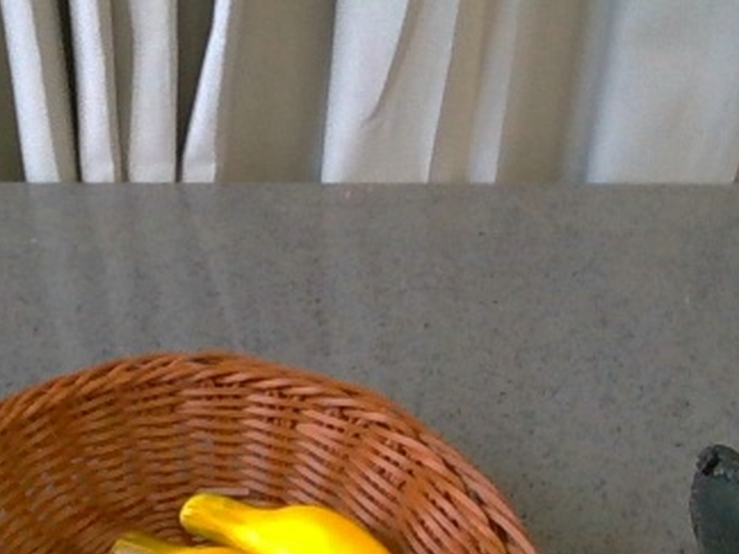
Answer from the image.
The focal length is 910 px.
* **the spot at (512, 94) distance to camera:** 63 centimetres.
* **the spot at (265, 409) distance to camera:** 37 centimetres.
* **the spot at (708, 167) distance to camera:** 67 centimetres.
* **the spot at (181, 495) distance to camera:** 38 centimetres.
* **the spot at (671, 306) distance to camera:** 55 centimetres.
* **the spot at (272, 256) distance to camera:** 58 centimetres.
